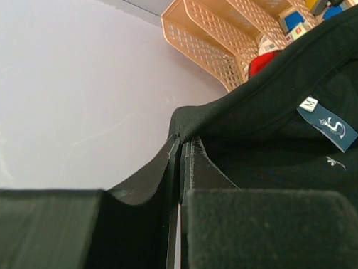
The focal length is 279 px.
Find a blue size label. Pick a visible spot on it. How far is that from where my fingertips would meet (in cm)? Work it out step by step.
Where the fingertips would meet: at (183, 140), depth ≈ 14.9 cm
Blue size label: at (326, 127), depth ≈ 19.5 cm
Forward = object depth - fingertip depth = 19.5 - 14.9 = 4.6 cm
Right of the fingertips ≈ 9.8 cm
Down from the fingertips ≈ -0.3 cm
Distance = √(forward² + right² + down²) = √(4.6² + 9.8² + (-0.3)²) = 10.8 cm
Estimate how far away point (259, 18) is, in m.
0.64
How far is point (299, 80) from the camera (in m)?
0.19
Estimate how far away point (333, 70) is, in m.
0.20
